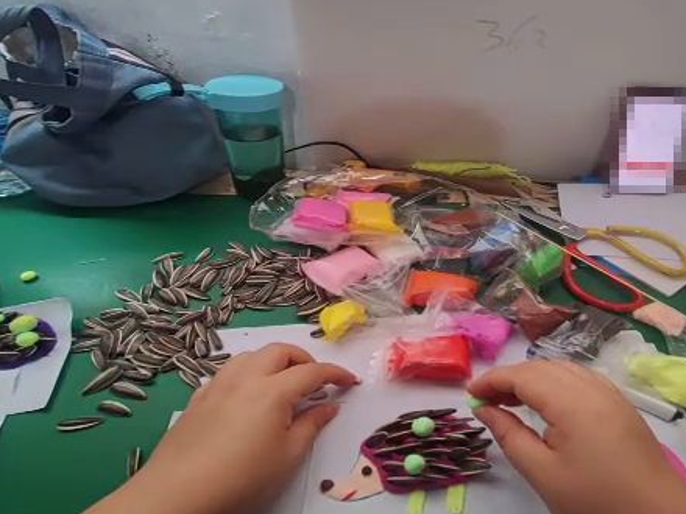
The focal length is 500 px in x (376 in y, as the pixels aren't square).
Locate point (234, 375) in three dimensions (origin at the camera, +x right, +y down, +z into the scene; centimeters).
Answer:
(-6.5, 9.9, 37.0)

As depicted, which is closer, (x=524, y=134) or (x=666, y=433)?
(x=666, y=433)

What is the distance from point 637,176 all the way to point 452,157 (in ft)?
0.75

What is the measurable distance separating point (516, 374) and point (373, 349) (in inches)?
5.79

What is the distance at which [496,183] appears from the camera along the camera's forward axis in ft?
1.95

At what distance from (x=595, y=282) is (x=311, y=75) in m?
0.42

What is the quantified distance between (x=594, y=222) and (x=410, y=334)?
276 mm

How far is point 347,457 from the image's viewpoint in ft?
1.21

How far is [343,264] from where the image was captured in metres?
0.48

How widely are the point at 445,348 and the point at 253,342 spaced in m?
0.15

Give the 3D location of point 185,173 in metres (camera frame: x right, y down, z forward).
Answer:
(-0.165, -0.123, 0.572)

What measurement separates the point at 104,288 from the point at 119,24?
34.1 cm

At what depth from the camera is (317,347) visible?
1.425 ft

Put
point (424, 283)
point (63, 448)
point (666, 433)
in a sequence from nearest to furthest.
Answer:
point (666, 433) < point (63, 448) < point (424, 283)

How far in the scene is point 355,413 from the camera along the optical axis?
1.272 feet

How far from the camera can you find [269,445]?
12.47 inches

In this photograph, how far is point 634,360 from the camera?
37.4 cm

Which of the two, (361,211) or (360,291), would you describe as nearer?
(360,291)

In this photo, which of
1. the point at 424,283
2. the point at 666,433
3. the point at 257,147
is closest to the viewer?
the point at 666,433

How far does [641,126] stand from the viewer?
485 mm

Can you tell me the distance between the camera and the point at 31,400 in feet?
1.40

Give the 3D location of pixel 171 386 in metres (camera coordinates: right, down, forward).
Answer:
(-0.117, 0.119, 0.425)

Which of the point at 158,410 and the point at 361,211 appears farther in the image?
the point at 361,211
